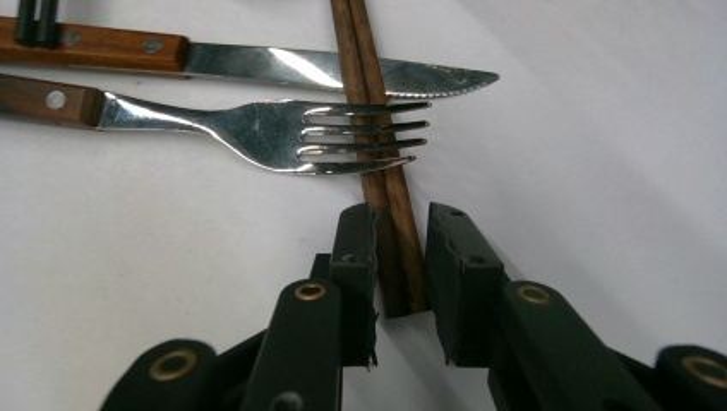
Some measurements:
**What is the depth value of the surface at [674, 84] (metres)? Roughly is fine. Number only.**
0.13

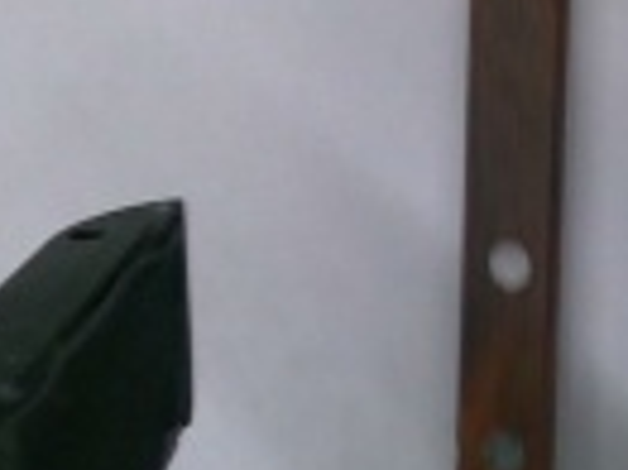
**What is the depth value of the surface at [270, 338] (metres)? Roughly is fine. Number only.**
0.16

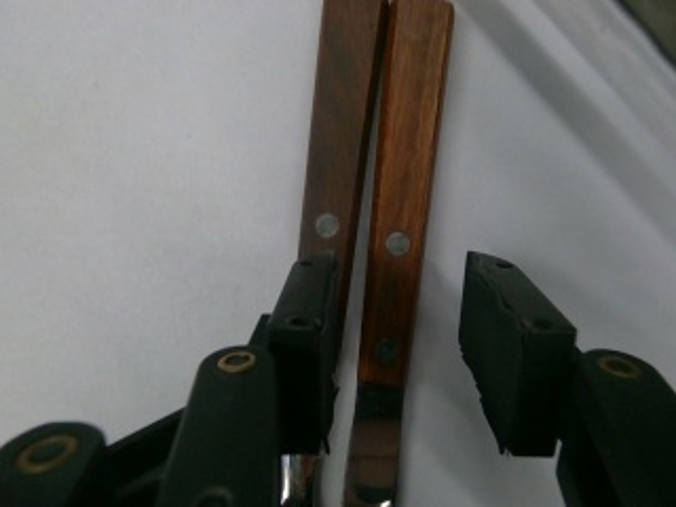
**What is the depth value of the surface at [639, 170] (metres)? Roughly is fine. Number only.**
0.12

